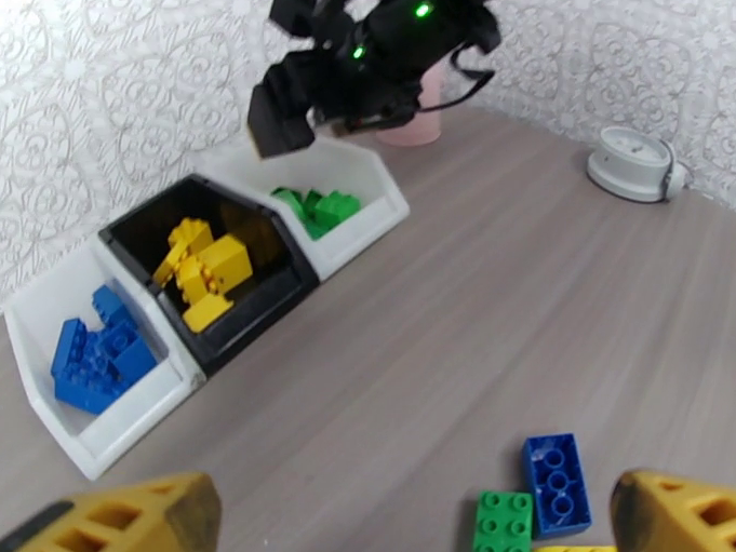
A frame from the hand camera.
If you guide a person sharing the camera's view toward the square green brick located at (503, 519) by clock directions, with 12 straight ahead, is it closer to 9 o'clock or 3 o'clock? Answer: 3 o'clock
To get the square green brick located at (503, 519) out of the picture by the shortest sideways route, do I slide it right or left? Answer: right
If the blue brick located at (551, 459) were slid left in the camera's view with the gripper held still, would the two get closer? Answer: yes
